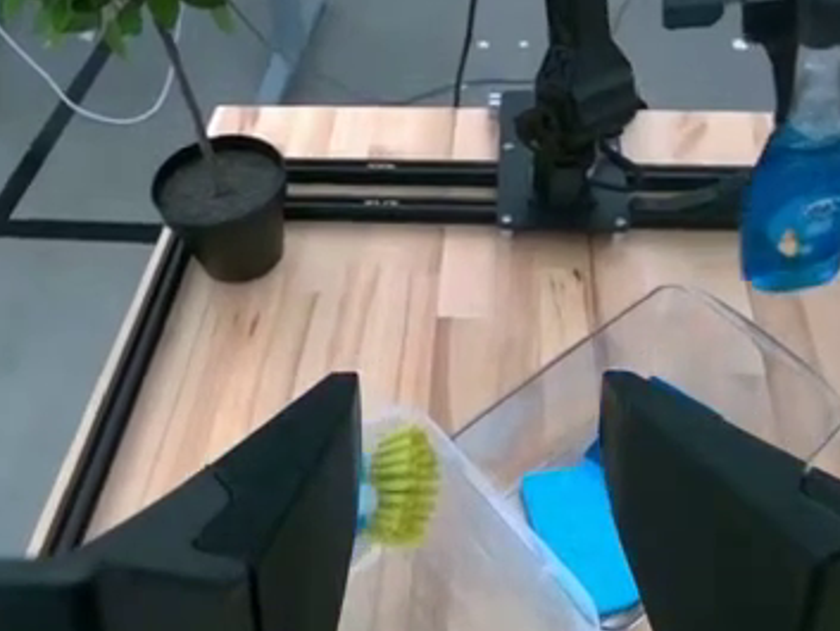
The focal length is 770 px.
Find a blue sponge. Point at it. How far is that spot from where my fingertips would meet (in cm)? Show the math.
Where the fingertips would meet: at (487, 414), depth ≈ 11.0 cm
Blue sponge: at (565, 496), depth ≈ 55.3 cm
Ahead = object depth − fingertip depth = 55.3 − 11.0 = 44.3 cm
Right of the fingertips ≈ 9.7 cm
Down from the fingertips ≈ 13.7 cm
Distance = √(ahead² + right² + down²) = √(44.3² + 9.7² + 13.7²) = 47.4 cm
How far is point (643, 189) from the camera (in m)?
0.772
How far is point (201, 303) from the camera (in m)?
0.721
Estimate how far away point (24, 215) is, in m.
2.098
